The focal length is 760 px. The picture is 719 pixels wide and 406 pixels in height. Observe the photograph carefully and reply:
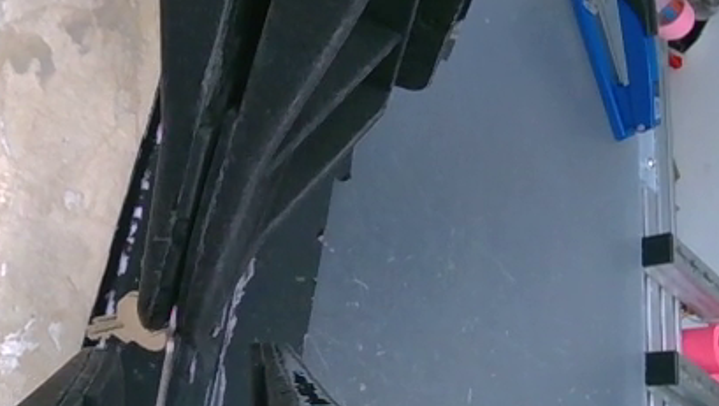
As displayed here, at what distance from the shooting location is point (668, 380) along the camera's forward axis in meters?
0.69

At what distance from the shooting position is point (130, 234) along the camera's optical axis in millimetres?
326

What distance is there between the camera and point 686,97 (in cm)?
296.4

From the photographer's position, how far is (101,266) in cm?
31.2

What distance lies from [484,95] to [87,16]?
334 mm

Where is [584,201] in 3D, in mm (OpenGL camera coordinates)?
(186, 1, -683)

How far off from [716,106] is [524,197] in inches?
100.34

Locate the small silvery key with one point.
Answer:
(127, 324)

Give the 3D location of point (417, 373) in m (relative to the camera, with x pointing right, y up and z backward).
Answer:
(0.032, -0.100, -0.451)

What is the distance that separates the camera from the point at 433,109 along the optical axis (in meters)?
0.53

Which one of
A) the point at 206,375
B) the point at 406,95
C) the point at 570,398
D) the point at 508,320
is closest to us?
the point at 206,375

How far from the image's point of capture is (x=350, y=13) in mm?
128

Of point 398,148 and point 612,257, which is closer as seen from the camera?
point 398,148

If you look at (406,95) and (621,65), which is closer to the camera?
(406,95)

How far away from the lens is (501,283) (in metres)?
0.55

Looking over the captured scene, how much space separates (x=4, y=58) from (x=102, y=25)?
0.188 feet

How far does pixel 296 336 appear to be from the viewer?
381 millimetres

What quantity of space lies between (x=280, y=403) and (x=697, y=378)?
69.0cm
